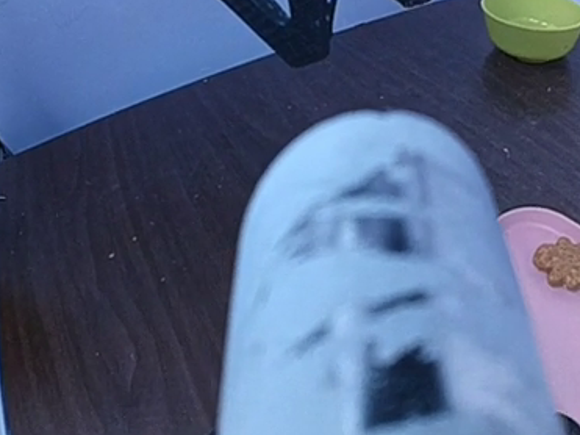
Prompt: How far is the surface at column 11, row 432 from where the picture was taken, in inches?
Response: Roughly 11.1 inches

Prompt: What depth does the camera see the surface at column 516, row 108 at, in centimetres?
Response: Roughly 43.8 centimetres

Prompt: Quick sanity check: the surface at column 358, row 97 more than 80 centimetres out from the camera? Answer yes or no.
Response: No

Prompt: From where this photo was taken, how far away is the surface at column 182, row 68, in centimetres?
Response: Roughly 59.6 centimetres

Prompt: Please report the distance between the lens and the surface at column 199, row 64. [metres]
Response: Roughly 0.601 metres

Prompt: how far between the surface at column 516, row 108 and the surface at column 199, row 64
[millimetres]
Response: Roughly 360 millimetres

